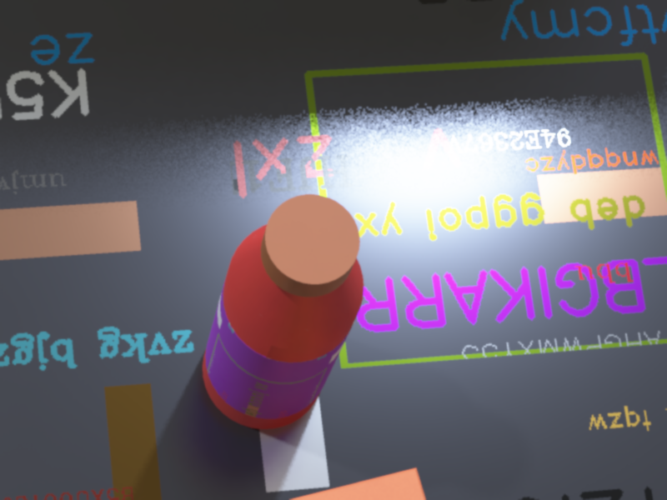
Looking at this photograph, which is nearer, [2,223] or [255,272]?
[255,272]

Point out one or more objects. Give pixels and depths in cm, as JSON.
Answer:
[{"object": "bottle", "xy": [284, 313], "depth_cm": 70.9}]

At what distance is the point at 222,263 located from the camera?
0.837 meters

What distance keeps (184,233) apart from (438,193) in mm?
101

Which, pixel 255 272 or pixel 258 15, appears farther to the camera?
pixel 258 15

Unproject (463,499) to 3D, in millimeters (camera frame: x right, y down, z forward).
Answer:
(48, 93, 819)

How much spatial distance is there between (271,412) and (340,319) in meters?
0.088

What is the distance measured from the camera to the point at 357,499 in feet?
2.491

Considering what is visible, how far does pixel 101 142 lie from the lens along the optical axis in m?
0.847

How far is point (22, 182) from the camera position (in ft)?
2.747

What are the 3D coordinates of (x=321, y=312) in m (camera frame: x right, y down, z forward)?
(-0.004, 0.020, 0.710)

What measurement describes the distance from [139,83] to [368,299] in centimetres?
12.3

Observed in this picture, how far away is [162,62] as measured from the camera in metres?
0.862

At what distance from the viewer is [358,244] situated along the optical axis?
2.267 feet

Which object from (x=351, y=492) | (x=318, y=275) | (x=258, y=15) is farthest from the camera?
(x=258, y=15)

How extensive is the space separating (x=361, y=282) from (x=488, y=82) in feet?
0.578

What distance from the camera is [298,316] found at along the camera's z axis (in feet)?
2.326

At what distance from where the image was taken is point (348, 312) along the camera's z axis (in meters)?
0.722
